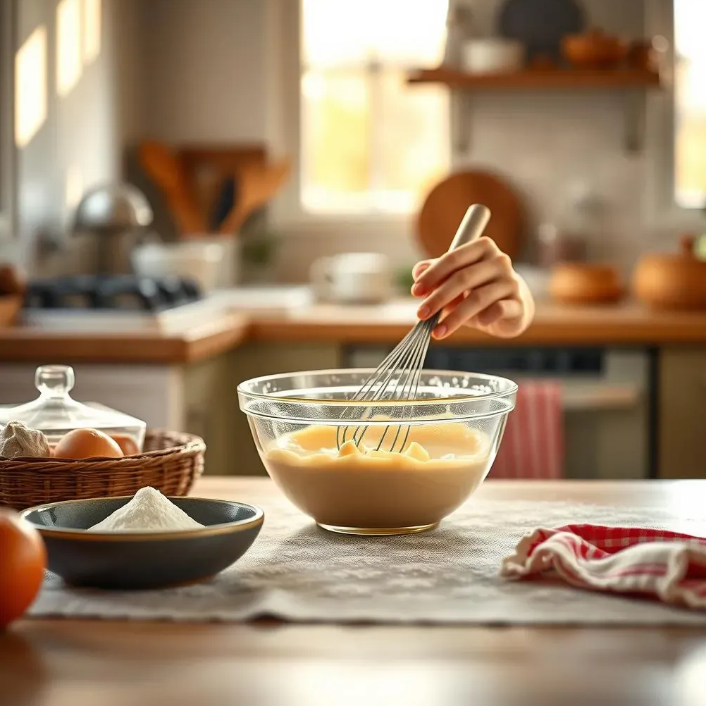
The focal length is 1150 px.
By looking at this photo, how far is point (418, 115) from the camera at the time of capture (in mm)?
3667

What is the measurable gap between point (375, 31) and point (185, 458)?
279 centimetres

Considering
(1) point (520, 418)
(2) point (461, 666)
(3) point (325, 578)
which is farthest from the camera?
(1) point (520, 418)

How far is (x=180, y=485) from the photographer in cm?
111

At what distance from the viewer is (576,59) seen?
10.9 ft

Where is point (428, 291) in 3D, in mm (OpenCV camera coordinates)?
(78, -64, 1192)

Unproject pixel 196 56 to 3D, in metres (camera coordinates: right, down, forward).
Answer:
(-0.49, -0.93, 3.61)

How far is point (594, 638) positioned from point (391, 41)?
10.2 ft

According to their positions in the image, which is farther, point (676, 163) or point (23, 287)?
point (676, 163)

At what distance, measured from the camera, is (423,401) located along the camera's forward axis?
1.01 metres

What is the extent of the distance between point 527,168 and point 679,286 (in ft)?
2.85

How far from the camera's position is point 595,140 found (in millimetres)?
3576

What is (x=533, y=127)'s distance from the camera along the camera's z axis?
3.59 m

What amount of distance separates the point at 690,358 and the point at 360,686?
2215 mm

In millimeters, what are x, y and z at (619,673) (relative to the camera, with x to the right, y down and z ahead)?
(165, 199, 715)

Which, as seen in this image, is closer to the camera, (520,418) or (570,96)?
(520,418)

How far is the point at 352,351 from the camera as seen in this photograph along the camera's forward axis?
9.30 feet

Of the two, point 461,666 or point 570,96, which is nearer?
point 461,666

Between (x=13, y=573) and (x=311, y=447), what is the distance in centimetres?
38

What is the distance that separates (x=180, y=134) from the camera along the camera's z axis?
365 centimetres

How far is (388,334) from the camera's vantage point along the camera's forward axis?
9.01ft

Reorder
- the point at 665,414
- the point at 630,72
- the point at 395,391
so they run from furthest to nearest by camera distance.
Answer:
the point at 630,72
the point at 665,414
the point at 395,391

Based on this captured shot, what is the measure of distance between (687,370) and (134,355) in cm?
132
